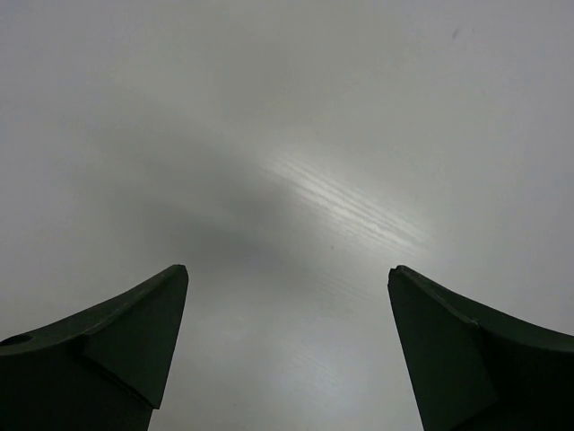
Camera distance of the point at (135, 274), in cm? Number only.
31.8
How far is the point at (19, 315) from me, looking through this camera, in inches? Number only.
12.5
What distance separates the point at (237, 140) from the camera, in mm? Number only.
313
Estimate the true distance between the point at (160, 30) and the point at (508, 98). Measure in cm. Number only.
31.7
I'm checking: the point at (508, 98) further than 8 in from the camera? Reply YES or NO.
YES
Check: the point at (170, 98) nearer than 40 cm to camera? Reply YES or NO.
YES
